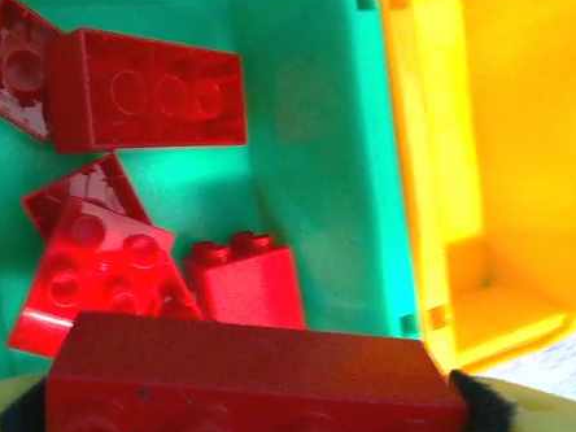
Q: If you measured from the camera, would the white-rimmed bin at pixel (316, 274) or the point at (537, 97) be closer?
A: No white-rimmed bin visible.
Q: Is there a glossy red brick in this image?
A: Yep.
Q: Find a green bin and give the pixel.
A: (313, 139)
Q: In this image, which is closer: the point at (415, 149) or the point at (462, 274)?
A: The point at (415, 149).
